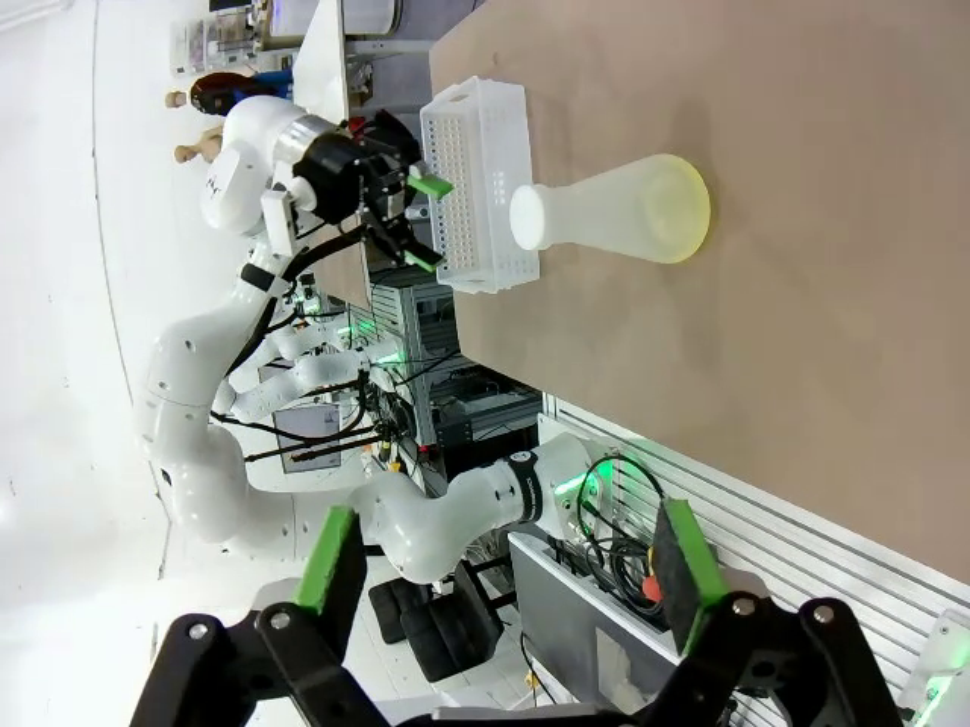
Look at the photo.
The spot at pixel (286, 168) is 32.2 centimeters above the table.
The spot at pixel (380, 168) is 23.9 centimeters above the table.
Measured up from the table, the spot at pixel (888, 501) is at 0.0 centimeters.
